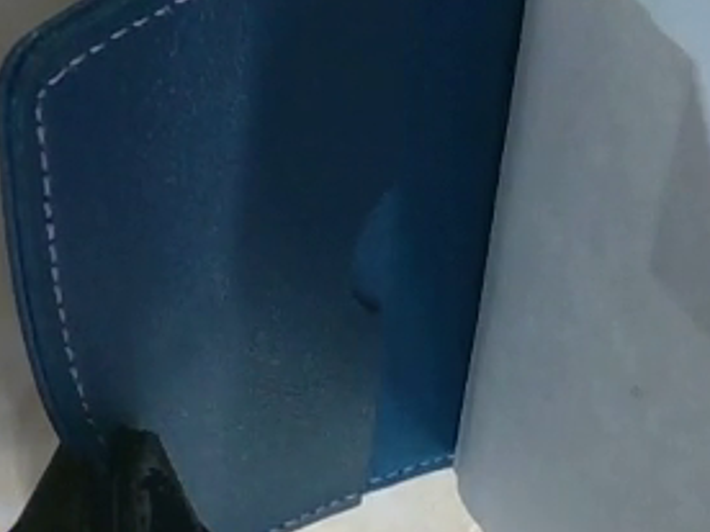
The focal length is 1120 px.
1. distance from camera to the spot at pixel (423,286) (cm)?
16.5 cm
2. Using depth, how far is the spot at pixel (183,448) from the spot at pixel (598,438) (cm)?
5.3 cm
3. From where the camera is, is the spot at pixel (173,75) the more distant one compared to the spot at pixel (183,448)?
No
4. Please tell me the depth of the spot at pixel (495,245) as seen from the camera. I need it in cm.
16.4 cm
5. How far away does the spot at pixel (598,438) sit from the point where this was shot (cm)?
14.5 cm
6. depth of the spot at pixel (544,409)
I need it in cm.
15.7 cm
